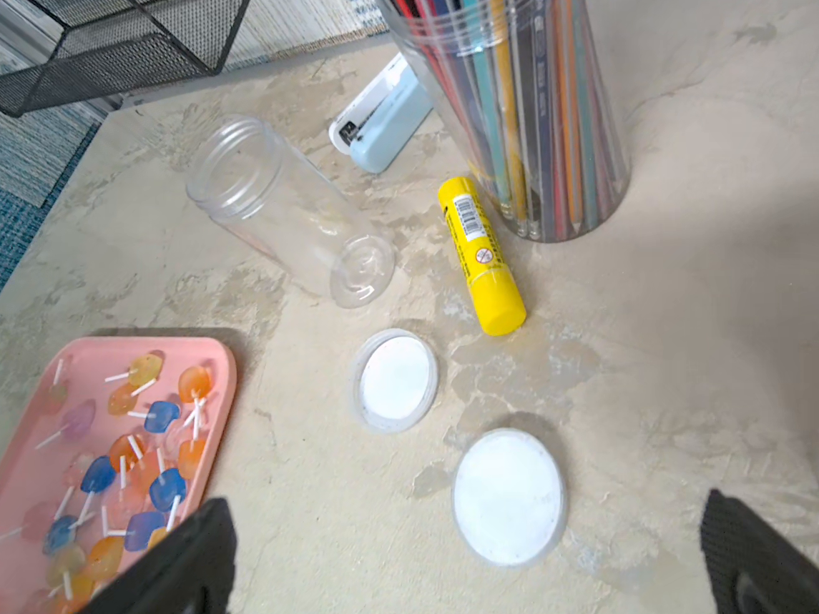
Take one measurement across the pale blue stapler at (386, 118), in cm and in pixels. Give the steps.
Real span ≈ 5.4 cm
Edges: (359, 93), (409, 139)
Span in pixels = √((409 − 359)² + (139 − 93)²) = 68 px
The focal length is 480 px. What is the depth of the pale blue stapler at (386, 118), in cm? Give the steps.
Depth = focal length × real span ÷ span in pixels = 480 × 5.4 ÷ 68 = 38.1 cm
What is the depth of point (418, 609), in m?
0.229
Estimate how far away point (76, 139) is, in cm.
66.2
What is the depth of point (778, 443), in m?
0.202
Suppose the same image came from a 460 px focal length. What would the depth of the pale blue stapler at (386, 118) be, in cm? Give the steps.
Depth = focal length × real span ÷ span in pixels = 460 × 5.4 ÷ 68 = 36.5 cm
